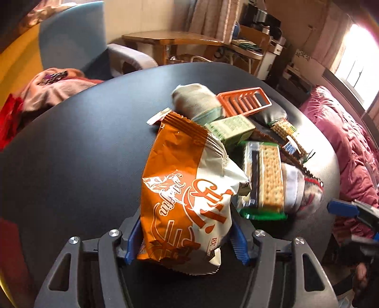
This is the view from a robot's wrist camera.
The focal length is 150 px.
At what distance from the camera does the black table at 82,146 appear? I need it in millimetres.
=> 163 mm
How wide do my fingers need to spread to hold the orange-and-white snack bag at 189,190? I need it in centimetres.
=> 5.8 cm
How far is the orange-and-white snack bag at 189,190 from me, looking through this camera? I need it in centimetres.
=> 8.8 cm
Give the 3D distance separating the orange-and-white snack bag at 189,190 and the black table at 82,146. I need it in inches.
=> 6.6 in
